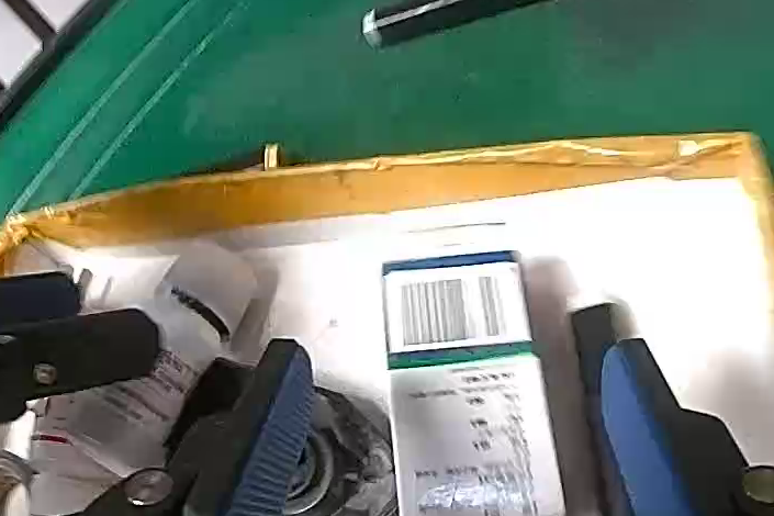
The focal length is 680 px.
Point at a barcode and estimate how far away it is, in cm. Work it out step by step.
Pixel: (434, 307)
Edges: (401, 314), (501, 307)
Apparent size = √((501 − 401)² + (314 − 307)²) = 100 px
Real size ≈ 2.5 cm
Depth = focal length × real size ÷ apparent size = 680 × 2.5 ÷ 100 = 17.0 cm
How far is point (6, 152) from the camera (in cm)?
35.1
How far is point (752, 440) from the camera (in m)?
0.140
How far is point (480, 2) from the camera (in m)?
0.277
